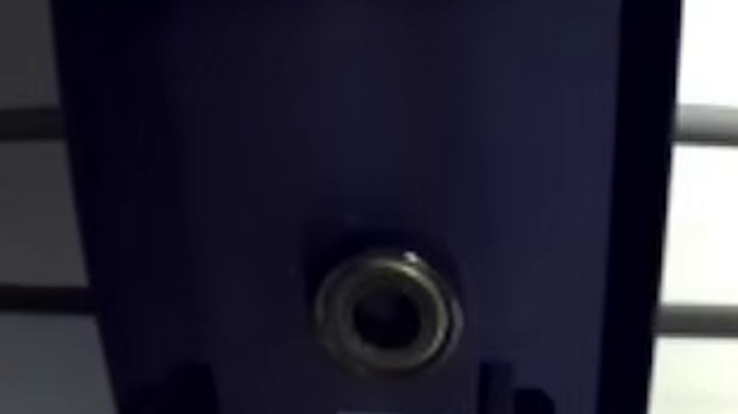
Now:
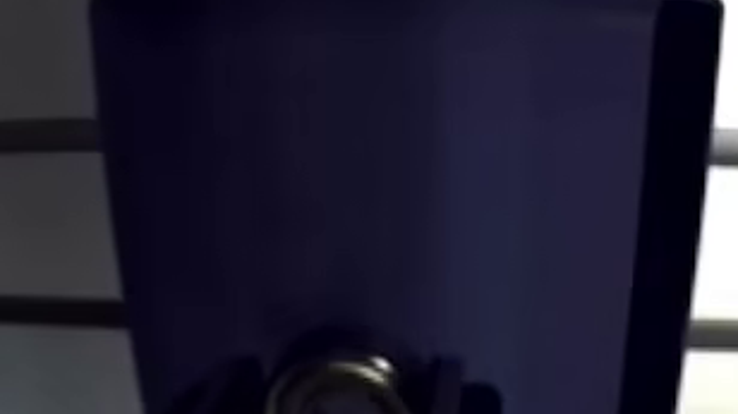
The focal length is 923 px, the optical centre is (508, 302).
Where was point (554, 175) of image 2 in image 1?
[522, 156]
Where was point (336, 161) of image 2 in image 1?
[300, 144]
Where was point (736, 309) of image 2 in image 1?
[711, 294]
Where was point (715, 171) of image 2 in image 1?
[681, 149]
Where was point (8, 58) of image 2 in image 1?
out of view
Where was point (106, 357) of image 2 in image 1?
[76, 344]
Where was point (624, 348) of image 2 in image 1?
[600, 334]
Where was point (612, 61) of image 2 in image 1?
[578, 36]
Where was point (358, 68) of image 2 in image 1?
[319, 48]
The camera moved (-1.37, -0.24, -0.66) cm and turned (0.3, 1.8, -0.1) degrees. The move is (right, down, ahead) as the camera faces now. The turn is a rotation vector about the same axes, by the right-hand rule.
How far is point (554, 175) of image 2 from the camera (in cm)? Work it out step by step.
Same point in image 1: (522, 156)
Lens distortion: small
Corrected for the turn = (522, 156) rotated by (-0.3, -1.8, 0.1) degrees = (493, 161)
Shift in x = 493 − 554 = -61 px
Pixels from centre = 493 − 508 = -15 px
Depth = (focal length × move right − pixels from centre × move ahead) / shift = (923 × (-1.37) − (-15) × (-0.66)) / (-61) = (-1264.51 − 9.9) / (-61) = -1274.41 / (-61) = 20.9 cm
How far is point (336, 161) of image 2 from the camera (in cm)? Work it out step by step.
Same point in image 1: (300, 144)
Lens distortion: small
Corrected for the turn = (300, 144) rotated by (-0.3, -1.8, 0.1) degrees = (270, 147)
Shift in x = 270 − 336 = -66 px
Pixels from centre = 270 − 508 = -238 px
Depth = (focal length × move right − pixels from centre × move ahead) / shift = (923 × (-1.37) − (-238) × (-0.66)) / (-66) = (-1264.51 − 157.08) / (-66) = -1421.59 / (-66) = 21.5 cm
